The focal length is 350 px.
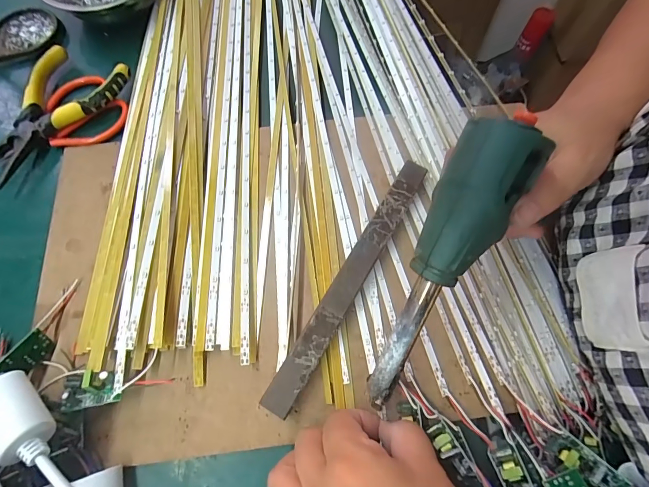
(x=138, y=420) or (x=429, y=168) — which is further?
(x=429, y=168)

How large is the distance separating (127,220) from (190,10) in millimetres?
224

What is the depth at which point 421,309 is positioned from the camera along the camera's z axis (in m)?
0.200

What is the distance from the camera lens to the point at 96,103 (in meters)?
0.321

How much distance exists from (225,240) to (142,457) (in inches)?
6.16

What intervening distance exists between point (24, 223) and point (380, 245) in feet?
0.979

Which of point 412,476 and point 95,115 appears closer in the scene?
point 412,476

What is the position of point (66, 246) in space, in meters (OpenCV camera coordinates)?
(-0.211, 0.002, 0.285)

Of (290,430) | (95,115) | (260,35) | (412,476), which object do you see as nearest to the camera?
(412,476)

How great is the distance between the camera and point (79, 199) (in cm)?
30.2

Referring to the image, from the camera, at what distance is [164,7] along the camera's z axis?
35.6 centimetres

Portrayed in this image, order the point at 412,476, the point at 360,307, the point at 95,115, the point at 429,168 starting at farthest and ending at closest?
the point at 95,115
the point at 429,168
the point at 360,307
the point at 412,476

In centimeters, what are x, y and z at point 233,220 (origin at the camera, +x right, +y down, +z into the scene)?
(-7.5, -1.9, 28.7)

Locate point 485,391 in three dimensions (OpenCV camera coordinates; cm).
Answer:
(10.8, 9.9, 23.5)

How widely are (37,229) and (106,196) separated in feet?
0.201

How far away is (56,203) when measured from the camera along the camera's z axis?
0.301 meters

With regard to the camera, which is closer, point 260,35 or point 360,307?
point 360,307

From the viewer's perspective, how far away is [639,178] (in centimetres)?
19.5

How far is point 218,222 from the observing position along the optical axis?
11.22 inches

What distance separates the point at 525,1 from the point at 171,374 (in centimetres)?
112.7

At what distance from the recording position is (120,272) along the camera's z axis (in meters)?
0.259

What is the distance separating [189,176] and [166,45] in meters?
0.152

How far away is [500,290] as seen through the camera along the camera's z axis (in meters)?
0.267
